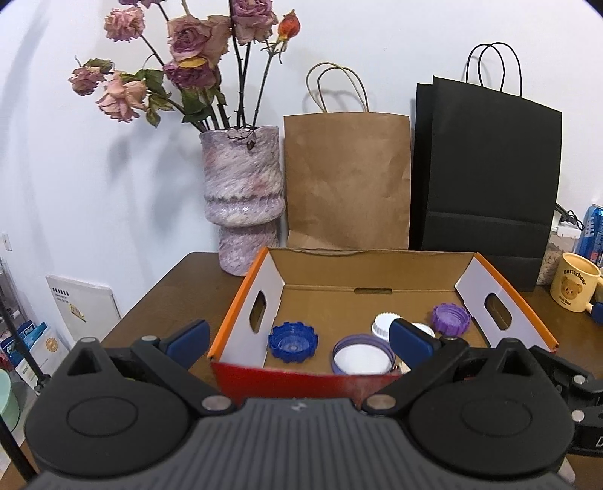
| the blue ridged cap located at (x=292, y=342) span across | 5 cm |
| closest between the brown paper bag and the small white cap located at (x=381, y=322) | The small white cap |
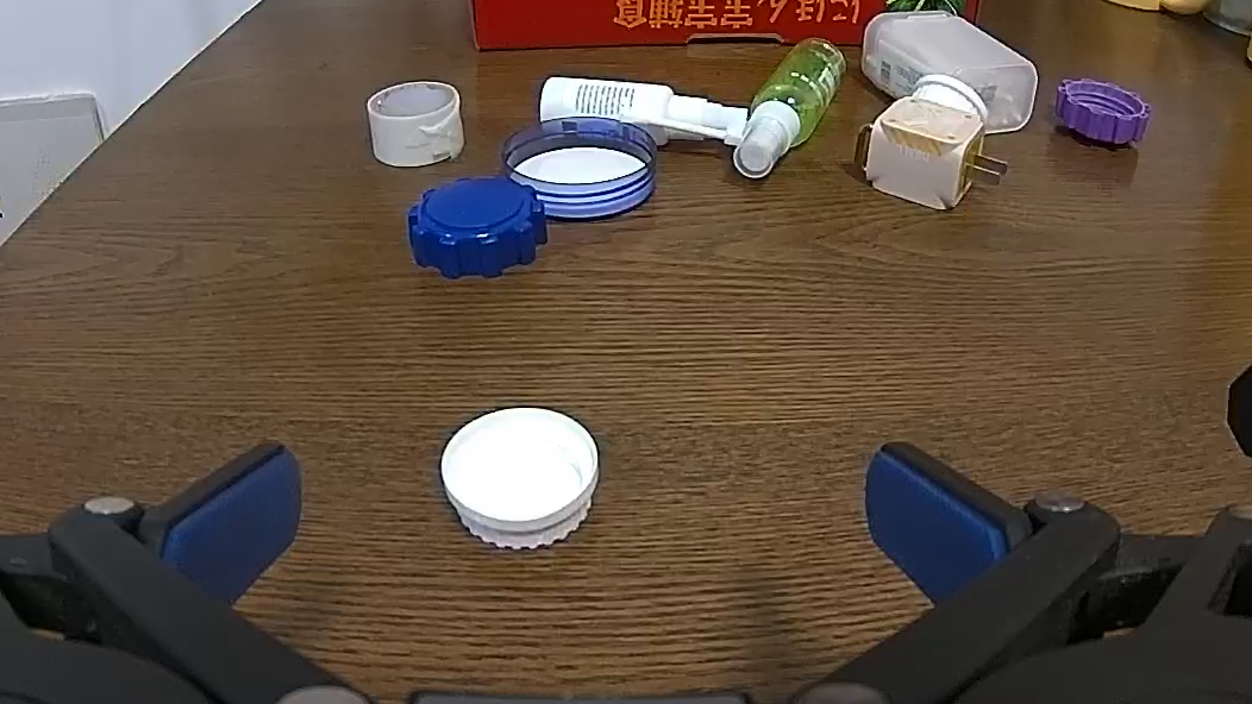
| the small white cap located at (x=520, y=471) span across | 4 cm |
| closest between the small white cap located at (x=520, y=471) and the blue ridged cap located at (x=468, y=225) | The small white cap |
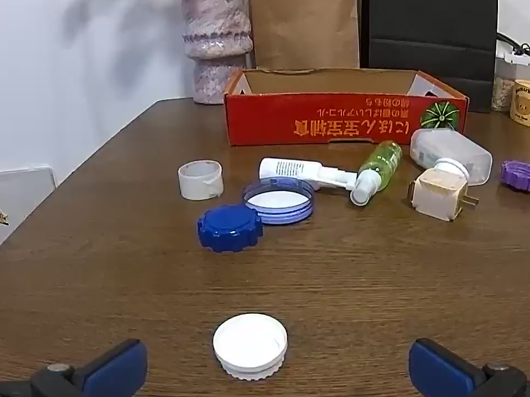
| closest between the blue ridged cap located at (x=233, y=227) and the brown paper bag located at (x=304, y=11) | The blue ridged cap |
